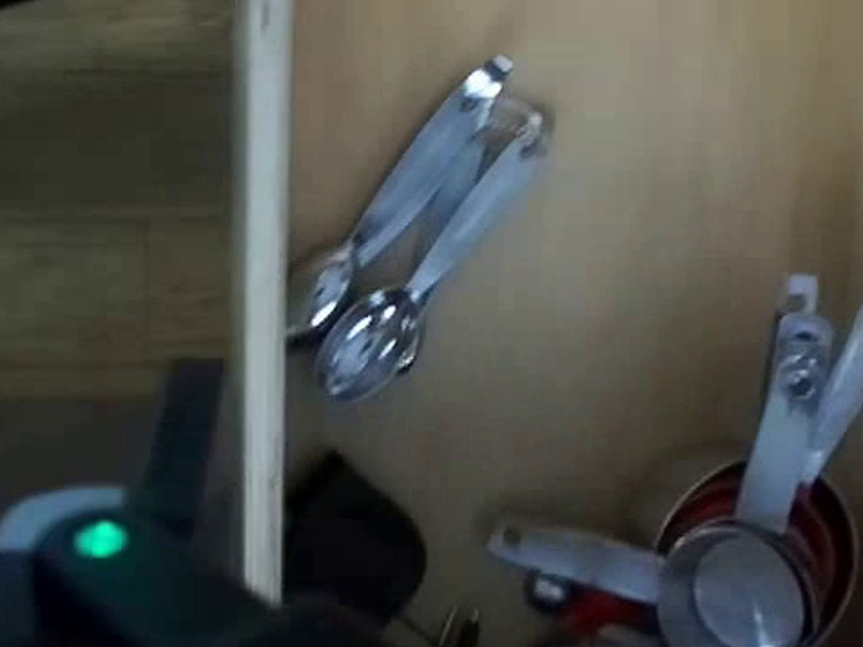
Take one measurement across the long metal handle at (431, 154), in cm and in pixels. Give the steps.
Actual span: about 10.1 cm
Edge pixels: (355, 258), (503, 58)
Span in pixels = sqrt((503 - 355)^2 + (258 - 58)^2) = 249 px
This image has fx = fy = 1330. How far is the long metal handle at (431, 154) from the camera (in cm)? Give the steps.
Depth = focal length * actual span / span in pixels = 1330 * 10.1 / 249 = 53.9 cm
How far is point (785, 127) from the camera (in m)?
0.56
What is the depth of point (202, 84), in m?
1.27
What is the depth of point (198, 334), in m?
1.30
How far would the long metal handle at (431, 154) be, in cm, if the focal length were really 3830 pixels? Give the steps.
Depth = focal length * actual span / span in pixels = 3830 * 10.1 / 249 = 155.4 cm
